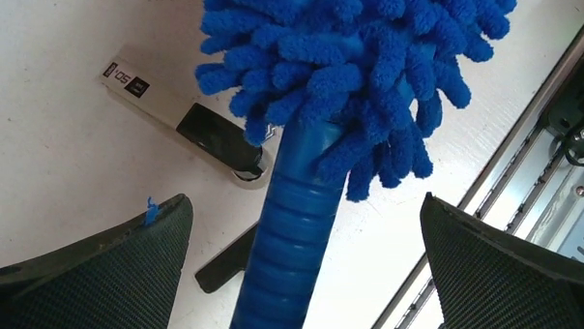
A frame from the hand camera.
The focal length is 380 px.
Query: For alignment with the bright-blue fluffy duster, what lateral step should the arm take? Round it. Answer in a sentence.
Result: That's 1 cm to the right.
